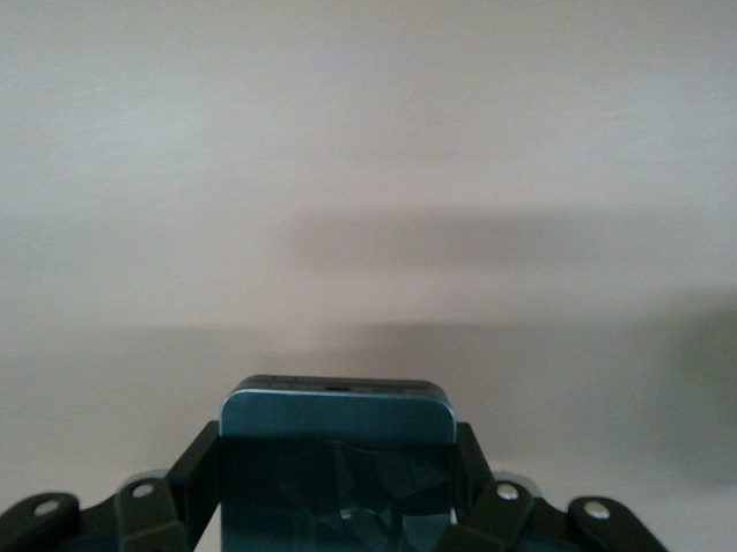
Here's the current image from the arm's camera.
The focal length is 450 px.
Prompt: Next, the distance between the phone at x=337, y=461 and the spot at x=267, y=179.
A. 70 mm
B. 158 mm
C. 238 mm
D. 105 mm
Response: B

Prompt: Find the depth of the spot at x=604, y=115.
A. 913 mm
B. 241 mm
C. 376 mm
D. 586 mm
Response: B

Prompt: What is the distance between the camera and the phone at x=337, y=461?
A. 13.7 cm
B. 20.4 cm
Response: A

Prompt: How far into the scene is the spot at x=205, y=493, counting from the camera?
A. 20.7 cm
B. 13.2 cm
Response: B

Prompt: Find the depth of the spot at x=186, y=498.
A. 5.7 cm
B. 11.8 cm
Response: B

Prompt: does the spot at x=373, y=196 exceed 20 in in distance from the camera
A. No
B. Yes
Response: A

